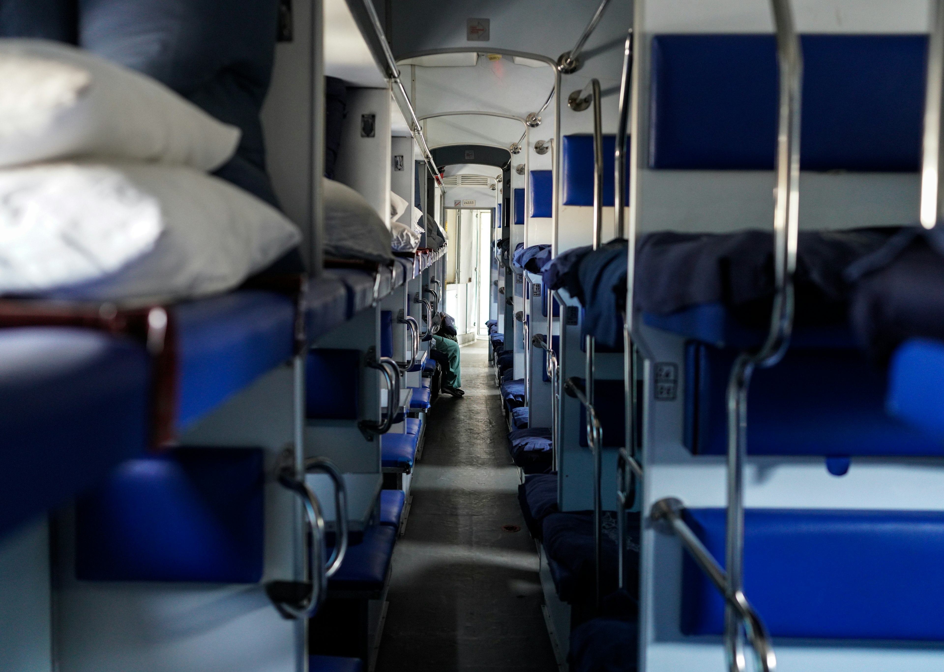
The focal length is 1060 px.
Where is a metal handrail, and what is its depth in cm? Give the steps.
Location: (597, 468)
Edges: (573, 378), (597, 608)
Span in the image = sqrt((597 - 573)^2 + (608 - 378)^2) = 231 px
Physical span: about 85.3 cm
Distance = focal length * physical span / span in the image = 1060 * 85.3 / 231 = 391.4 cm
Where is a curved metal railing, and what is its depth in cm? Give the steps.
Location: (338, 511)
Edges: (327, 458), (340, 567)
Span in the image = sqrt((340 - 327)^2 + (567 - 458)^2) = 110 px
Physical span: about 28.6 cm
Distance = focal length * physical span / span in the image = 1060 * 28.6 / 110 = 275.6 cm
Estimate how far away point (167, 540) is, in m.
2.665
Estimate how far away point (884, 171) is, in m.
3.306
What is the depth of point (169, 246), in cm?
195.7
